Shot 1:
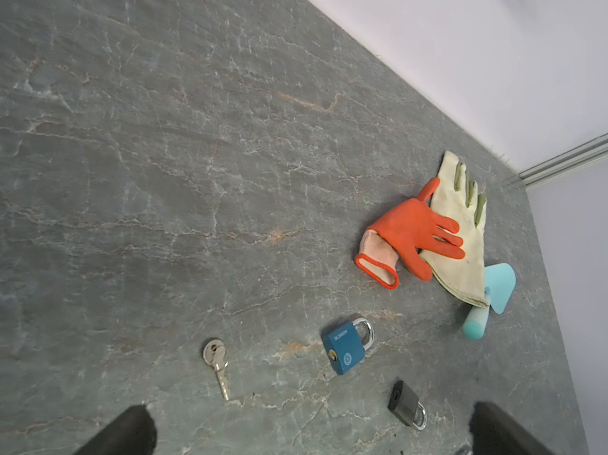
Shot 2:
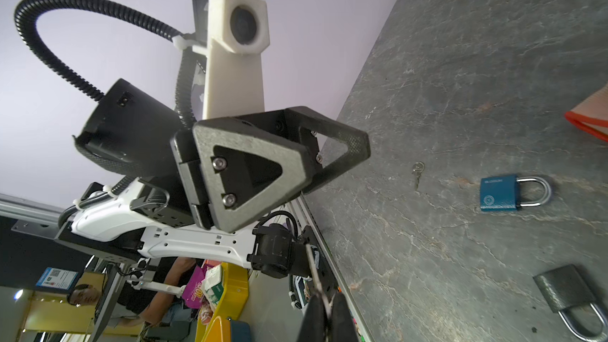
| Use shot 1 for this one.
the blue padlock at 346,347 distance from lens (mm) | 306 |
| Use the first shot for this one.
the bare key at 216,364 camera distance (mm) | 245 |
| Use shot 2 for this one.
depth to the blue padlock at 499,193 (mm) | 262 |
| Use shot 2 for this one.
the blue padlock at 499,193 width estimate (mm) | 36 |
